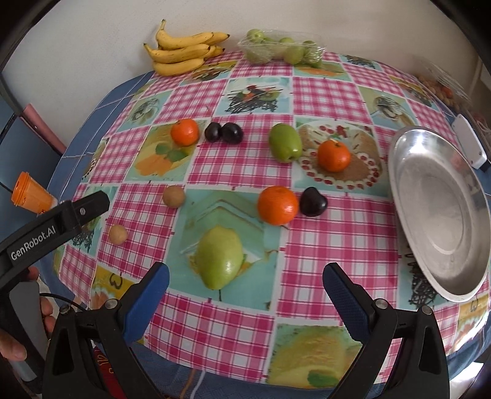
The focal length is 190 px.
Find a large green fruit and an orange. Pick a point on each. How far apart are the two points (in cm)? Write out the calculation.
Large green fruit: pixel (219, 261), depth ~ 14.2 cm
Orange: pixel (277, 204), depth ~ 15.5 cm
Difference in the image plane ~ 6.4 cm
Depth difference = 15.5 - 14.2 = 1.3 cm
Straight-line distance = sqrt(difference in the image plane**2 + depth difference**2) = sqrt(6.4**2 + 1.3**2) = 6.5 cm
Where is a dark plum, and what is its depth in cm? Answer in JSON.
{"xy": [312, 202], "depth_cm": 16.2}
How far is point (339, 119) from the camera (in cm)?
22.0
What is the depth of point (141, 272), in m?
0.182
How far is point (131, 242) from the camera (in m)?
0.201
